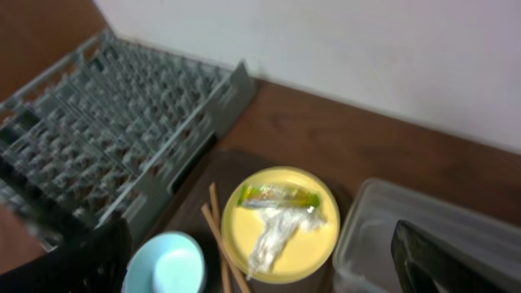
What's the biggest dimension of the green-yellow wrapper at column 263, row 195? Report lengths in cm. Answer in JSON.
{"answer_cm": 13.3}
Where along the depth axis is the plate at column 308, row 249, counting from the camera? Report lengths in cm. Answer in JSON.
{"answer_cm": 40.5}
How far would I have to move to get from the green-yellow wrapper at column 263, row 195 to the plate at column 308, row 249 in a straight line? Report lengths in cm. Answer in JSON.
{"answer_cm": 11.3}
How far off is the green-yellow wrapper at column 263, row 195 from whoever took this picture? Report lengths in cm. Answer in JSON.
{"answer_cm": 45.9}
